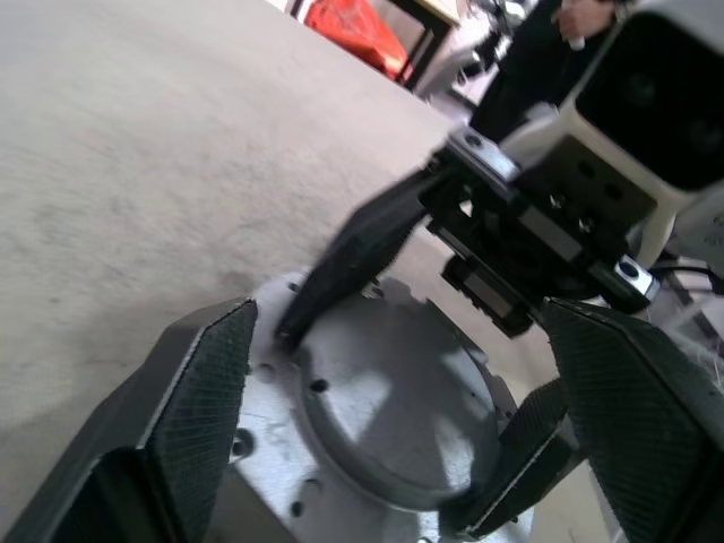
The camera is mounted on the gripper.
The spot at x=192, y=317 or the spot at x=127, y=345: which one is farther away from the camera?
the spot at x=127, y=345
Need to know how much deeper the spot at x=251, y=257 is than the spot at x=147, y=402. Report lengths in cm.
10.9 cm
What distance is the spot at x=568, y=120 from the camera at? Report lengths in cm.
11.5 cm
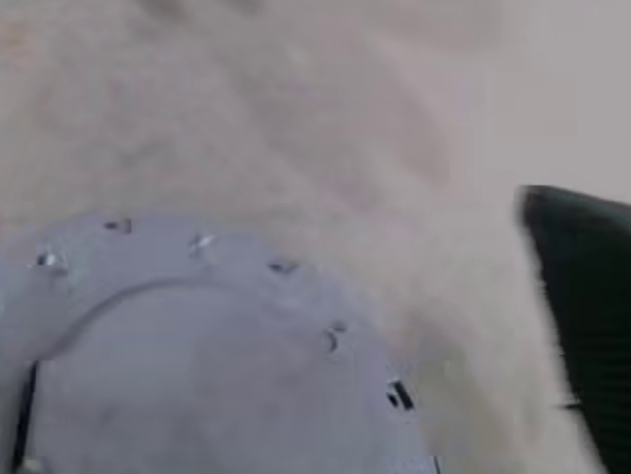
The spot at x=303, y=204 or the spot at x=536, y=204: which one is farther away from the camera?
the spot at x=303, y=204
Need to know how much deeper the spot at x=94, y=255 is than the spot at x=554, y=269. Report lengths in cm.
2.8 cm
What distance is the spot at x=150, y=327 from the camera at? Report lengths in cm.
12.2 cm
